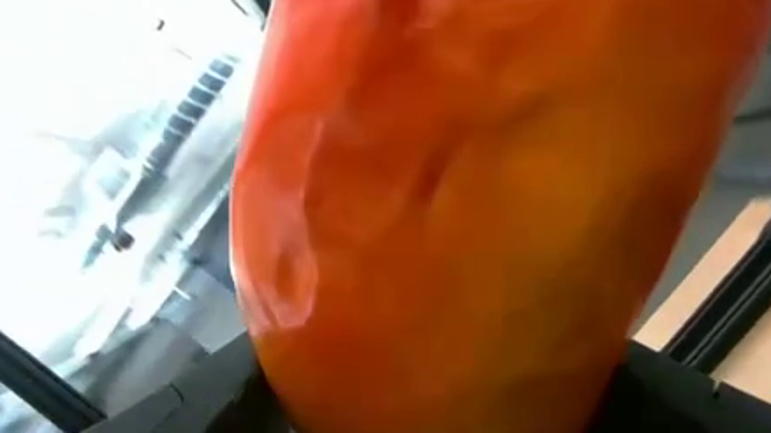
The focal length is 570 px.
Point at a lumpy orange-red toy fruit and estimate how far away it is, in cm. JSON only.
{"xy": [511, 55], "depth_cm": 5.5}
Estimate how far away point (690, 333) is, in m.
0.665
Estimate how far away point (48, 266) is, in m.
3.809
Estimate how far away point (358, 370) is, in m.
0.069
